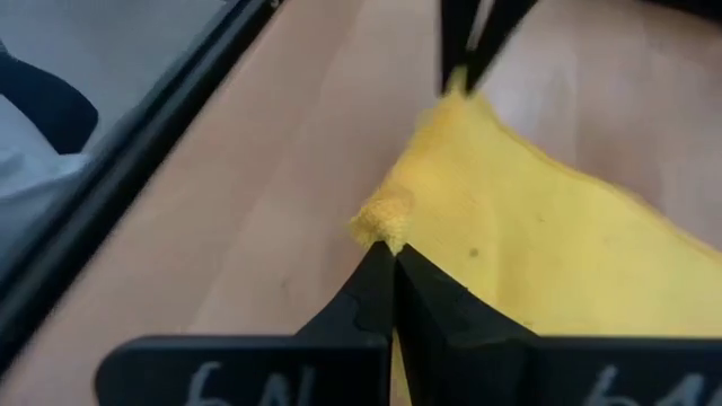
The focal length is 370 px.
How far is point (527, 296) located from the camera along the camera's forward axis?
15.0cm

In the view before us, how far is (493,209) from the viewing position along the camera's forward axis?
167 millimetres

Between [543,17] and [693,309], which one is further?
[543,17]

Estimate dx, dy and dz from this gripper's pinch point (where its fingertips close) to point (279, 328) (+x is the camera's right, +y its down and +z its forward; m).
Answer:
(-0.041, 0.029, 0.029)

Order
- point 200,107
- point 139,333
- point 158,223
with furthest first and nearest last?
1. point 200,107
2. point 158,223
3. point 139,333

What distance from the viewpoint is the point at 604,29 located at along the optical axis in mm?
248

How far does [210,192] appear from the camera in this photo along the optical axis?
0.16m

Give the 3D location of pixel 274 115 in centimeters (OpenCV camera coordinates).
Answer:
(-4.4, -4.5, 18.7)

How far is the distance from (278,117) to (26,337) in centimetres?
13.2

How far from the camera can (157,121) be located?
17.6 centimetres

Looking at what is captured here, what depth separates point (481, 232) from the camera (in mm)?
160

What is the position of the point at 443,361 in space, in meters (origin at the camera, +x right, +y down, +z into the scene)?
(0.014, 0.026, 0.061)

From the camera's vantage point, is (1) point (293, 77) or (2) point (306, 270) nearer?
(2) point (306, 270)

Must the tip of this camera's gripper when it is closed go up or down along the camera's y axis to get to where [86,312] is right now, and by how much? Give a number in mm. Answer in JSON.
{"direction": "down", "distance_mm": 22}

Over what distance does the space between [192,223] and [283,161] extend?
4.9 cm

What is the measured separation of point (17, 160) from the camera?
161 millimetres

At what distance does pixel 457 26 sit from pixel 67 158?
0.18m

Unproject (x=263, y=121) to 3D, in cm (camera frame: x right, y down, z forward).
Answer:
(-4.9, -4.1, 18.5)

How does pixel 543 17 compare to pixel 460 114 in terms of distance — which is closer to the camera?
pixel 460 114

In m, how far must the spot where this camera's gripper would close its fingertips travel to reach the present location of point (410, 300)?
0.03

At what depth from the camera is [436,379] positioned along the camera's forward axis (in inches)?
2.60

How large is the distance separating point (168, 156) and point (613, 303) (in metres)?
0.21

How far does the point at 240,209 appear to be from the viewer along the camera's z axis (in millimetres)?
160

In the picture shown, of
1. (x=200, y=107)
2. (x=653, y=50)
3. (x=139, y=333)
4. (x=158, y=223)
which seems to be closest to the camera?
(x=139, y=333)

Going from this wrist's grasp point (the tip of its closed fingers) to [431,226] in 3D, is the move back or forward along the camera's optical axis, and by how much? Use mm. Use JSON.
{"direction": "forward", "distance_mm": 48}

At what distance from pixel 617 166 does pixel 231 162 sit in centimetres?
19.7

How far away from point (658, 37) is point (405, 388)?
0.29 meters
